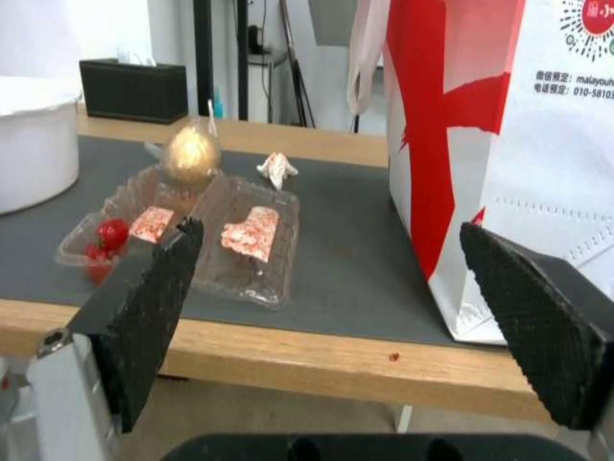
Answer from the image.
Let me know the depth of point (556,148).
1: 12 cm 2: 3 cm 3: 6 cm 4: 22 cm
4
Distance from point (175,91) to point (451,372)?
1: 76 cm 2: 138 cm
1
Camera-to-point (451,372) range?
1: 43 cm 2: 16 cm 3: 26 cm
3
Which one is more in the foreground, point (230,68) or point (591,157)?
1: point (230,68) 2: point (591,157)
2
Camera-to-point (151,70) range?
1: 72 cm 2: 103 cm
1
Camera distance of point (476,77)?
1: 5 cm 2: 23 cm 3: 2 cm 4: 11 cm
2
